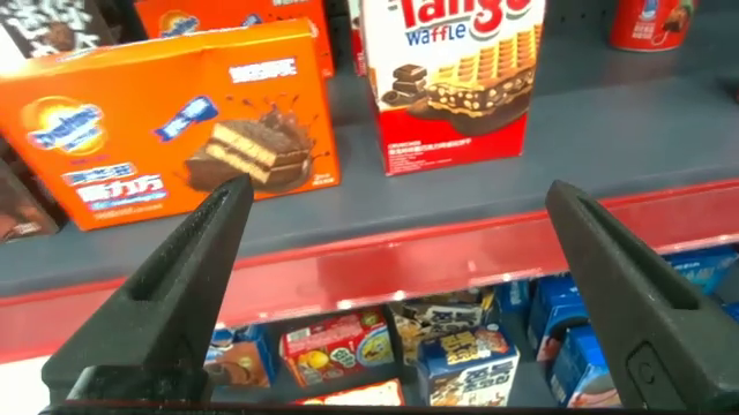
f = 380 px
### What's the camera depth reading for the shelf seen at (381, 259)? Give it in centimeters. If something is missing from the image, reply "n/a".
I'd estimate 21.4 cm.

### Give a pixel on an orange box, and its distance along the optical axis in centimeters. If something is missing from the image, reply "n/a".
(173, 115), 20.7 cm

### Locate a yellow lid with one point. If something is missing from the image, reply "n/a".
n/a

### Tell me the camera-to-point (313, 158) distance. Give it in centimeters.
23.8 cm, roughly.

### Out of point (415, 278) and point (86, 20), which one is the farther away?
Point (86, 20) is farther.

